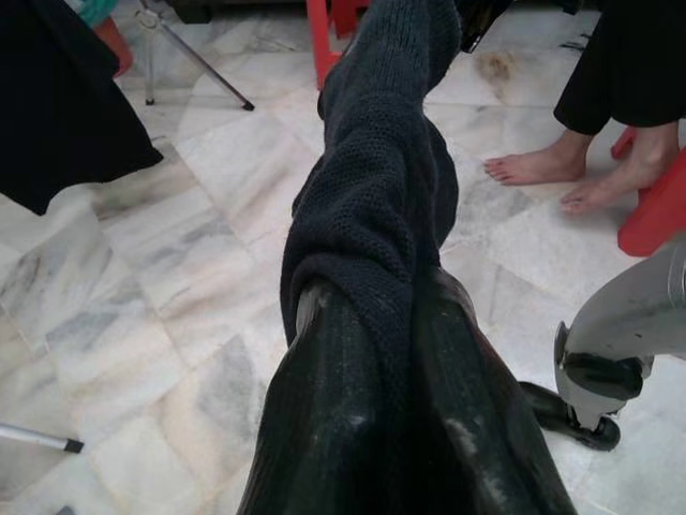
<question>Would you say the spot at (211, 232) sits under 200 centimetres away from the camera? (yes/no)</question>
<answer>Yes.</answer>
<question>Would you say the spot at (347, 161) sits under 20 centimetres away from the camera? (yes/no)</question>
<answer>Yes.</answer>
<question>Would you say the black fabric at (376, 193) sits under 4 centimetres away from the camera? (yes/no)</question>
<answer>No.</answer>
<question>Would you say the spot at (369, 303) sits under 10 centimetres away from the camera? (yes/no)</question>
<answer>Yes.</answer>
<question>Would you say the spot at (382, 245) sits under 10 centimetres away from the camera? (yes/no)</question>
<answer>Yes.</answer>
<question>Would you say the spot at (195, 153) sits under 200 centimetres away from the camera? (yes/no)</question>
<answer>Yes.</answer>
